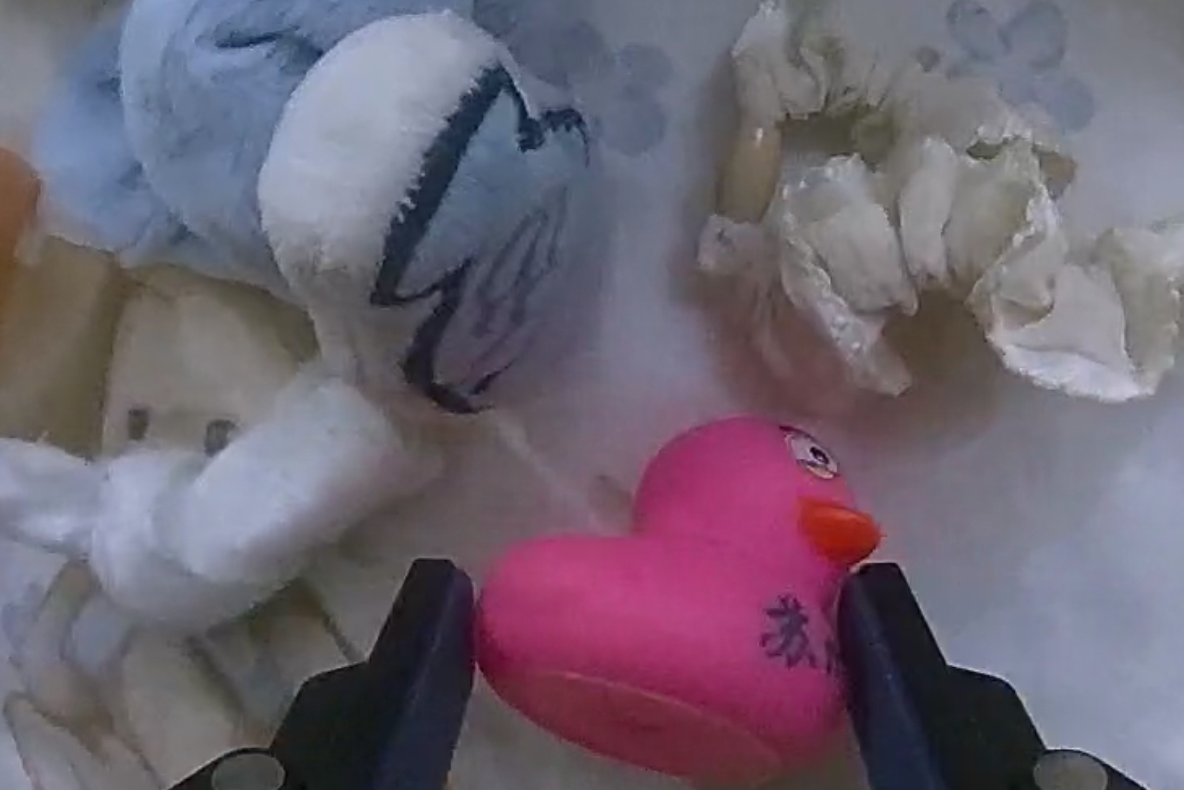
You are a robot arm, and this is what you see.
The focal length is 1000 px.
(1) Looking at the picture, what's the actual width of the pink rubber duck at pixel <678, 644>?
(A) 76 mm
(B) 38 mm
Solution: B
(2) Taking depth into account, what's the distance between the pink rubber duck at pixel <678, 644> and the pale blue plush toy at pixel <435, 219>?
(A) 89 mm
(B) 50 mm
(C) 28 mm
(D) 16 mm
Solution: B
